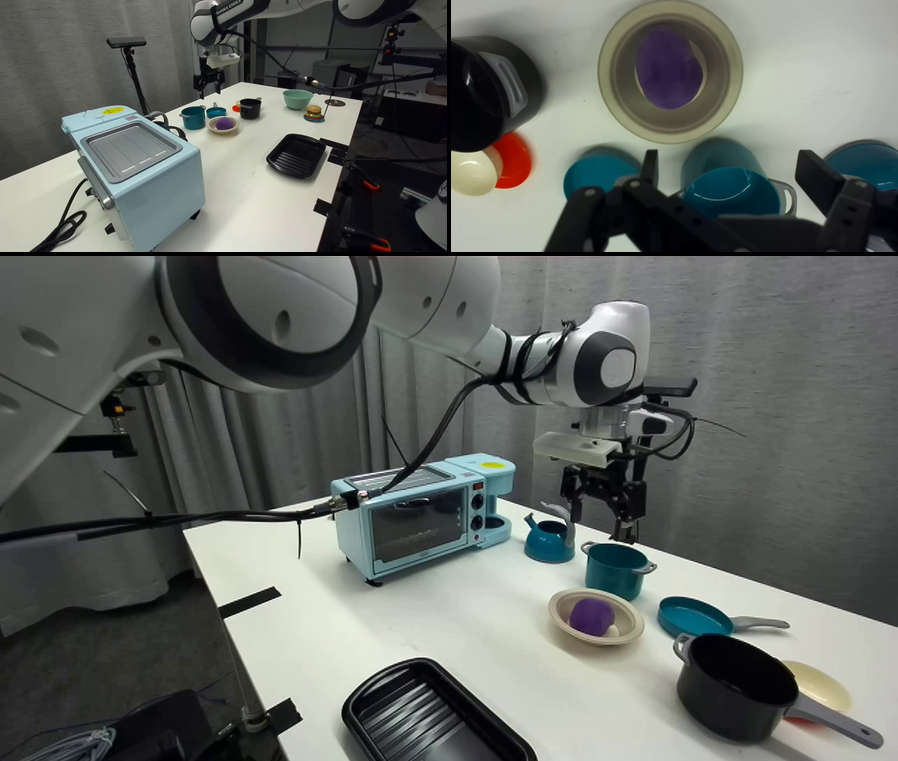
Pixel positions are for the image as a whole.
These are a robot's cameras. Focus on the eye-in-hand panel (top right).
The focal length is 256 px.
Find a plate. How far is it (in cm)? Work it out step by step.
Position in the image: (670, 137)
Edge pixels: (597, 72), (743, 72)
Size in the image = 743 - 597 = 146 px
Real size ≈ 14.5 cm
Depth = focal length · real size / size in the image = 256 · 14.5 / 146 = 25.4 cm
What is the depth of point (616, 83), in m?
0.256
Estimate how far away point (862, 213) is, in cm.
8.9
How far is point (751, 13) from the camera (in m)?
0.282
